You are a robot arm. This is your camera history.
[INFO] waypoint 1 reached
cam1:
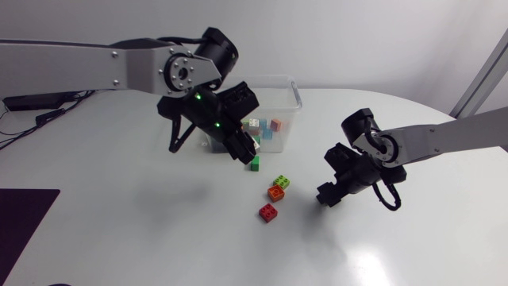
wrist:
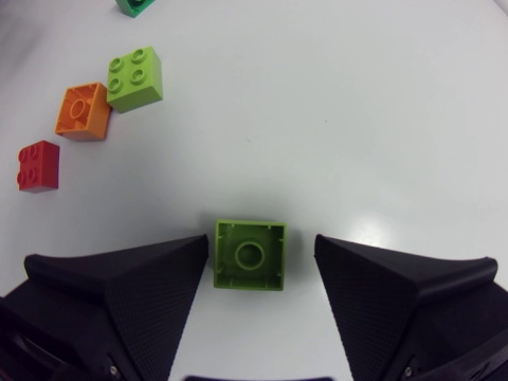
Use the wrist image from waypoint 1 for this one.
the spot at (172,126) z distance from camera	0.131 metres
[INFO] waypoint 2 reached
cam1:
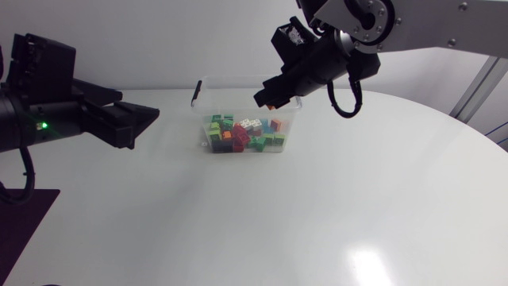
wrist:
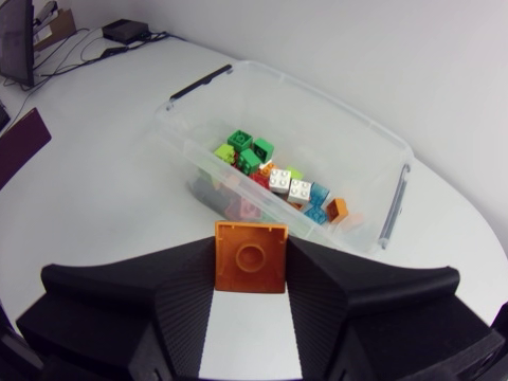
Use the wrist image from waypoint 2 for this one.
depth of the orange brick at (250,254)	0.095 metres
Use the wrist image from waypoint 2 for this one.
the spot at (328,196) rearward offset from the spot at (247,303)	0.085 metres
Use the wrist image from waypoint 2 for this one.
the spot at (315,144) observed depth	0.350 metres
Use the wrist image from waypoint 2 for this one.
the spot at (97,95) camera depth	0.531 metres
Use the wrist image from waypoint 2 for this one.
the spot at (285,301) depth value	0.319 metres
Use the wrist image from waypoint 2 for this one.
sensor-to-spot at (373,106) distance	0.516 metres
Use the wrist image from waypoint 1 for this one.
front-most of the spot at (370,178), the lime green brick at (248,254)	The lime green brick at (248,254)
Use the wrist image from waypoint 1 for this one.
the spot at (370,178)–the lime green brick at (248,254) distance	0.081 metres
